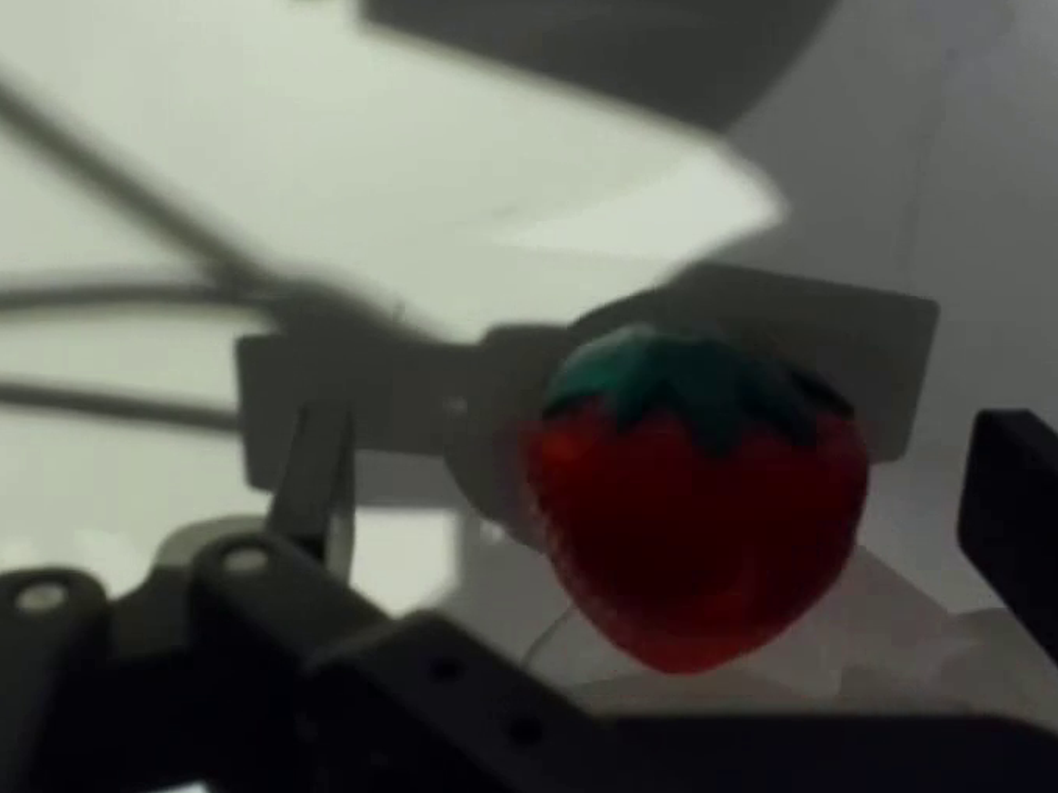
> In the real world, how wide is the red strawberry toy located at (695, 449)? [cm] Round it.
I'd estimate 5 centimetres.
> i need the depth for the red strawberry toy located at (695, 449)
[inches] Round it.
About 6 inches.
